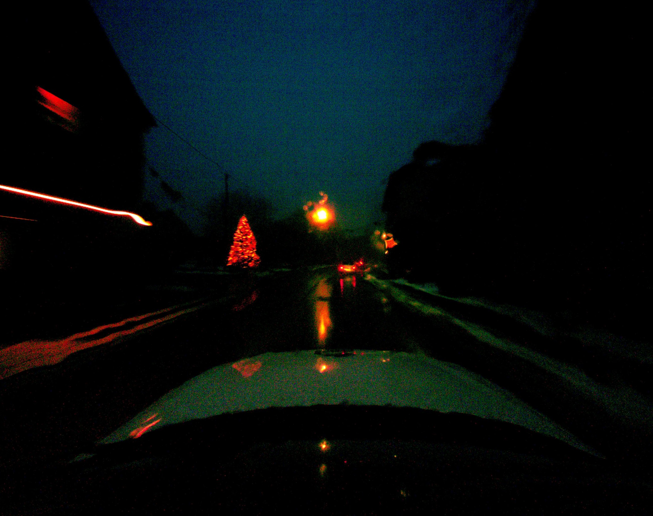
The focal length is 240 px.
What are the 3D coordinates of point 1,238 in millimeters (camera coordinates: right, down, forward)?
(-5983, -318, 4432)

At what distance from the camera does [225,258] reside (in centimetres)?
2535

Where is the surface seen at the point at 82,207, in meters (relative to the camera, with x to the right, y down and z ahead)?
(-4.91, -0.95, 4.82)

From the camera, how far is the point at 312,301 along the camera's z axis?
8.74m

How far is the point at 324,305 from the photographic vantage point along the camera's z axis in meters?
7.66

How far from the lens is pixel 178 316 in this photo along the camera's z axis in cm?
602

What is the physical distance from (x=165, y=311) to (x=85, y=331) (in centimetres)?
157

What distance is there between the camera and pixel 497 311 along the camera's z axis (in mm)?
6246

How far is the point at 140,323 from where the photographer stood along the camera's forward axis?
17.3ft

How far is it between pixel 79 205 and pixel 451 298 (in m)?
9.86

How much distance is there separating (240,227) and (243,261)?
319 centimetres

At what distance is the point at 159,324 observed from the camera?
17.7 feet

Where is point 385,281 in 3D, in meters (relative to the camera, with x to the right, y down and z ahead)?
(3.47, 1.55, 15.61)

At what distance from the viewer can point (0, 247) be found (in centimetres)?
441

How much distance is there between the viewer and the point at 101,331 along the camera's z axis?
15.4 feet
